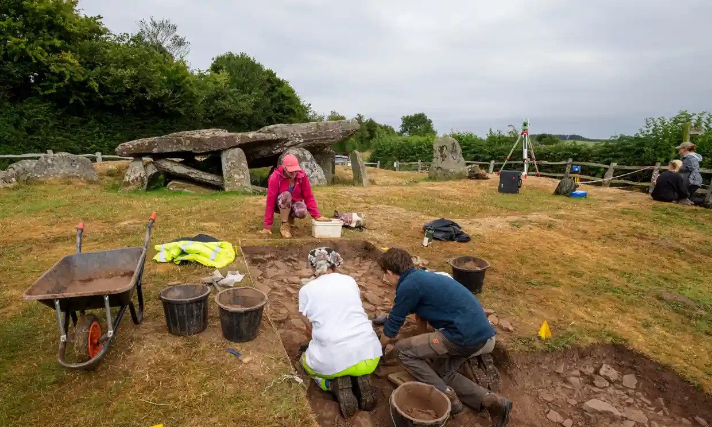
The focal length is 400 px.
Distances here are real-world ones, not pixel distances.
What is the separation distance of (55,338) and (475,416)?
12.0 feet

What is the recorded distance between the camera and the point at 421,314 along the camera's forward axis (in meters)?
3.43

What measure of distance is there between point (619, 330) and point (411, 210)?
5.81 m

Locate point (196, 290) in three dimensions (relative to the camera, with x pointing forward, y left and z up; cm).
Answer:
(383, 151, -73)

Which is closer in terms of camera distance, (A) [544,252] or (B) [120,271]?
(B) [120,271]

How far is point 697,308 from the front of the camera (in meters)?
4.70

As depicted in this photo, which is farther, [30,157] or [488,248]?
[30,157]

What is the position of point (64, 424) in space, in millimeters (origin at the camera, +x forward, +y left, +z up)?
(2557, 1847, -1338)

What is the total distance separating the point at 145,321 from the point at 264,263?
2.36 metres

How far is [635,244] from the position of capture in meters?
7.24

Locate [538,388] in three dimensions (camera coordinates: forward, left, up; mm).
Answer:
(3652, -1651, -1589)

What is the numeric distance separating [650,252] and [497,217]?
304cm

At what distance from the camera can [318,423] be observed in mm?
2820

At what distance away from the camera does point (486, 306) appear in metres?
4.60

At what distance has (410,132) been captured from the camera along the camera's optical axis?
54250 millimetres

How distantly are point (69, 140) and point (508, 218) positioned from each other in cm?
1582

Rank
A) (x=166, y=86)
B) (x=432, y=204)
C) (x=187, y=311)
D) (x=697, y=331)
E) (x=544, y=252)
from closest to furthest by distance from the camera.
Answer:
(x=187, y=311)
(x=697, y=331)
(x=544, y=252)
(x=432, y=204)
(x=166, y=86)

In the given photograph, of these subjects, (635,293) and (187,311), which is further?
(635,293)

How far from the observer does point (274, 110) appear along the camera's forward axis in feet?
95.9

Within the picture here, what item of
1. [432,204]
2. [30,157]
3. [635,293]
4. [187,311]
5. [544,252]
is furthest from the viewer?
[30,157]

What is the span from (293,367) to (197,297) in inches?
39.7

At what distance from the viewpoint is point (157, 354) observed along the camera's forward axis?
3299mm

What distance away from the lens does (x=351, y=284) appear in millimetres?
3348
